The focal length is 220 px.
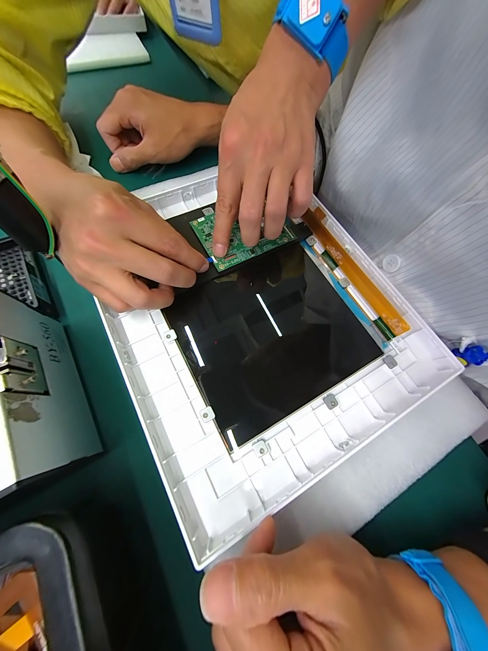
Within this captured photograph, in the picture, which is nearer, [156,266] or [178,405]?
[156,266]

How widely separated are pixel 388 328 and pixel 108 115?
0.377 metres

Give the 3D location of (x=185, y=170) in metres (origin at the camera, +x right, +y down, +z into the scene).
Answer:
(-0.074, -0.198, 0.281)

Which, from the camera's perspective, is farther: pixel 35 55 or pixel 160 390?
pixel 35 55

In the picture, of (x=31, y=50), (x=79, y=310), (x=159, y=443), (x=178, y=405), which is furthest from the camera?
(x=31, y=50)

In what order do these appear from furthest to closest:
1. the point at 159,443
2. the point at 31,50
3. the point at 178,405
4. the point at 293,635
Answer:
the point at 31,50, the point at 178,405, the point at 159,443, the point at 293,635

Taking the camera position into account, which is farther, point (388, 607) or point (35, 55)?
point (35, 55)

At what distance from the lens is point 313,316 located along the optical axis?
0.393 metres

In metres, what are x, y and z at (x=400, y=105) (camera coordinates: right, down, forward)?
(0.133, -0.187, 0.187)

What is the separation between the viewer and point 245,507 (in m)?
0.159

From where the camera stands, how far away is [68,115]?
0.318 m

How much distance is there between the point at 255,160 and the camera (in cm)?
16.5

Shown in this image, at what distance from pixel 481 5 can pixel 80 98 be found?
0.472 metres

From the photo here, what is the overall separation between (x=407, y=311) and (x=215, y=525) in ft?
0.786

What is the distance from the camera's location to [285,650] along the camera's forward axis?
3.62 inches

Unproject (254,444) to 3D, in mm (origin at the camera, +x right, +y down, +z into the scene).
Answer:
(8, 92, 170)

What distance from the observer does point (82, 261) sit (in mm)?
156

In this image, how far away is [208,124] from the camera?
10.35 inches

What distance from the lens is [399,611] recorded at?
11.6cm

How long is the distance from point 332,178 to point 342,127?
0.139 feet

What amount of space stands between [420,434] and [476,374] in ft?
0.237

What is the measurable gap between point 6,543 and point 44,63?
1.504 feet

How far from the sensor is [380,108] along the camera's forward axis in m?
0.197
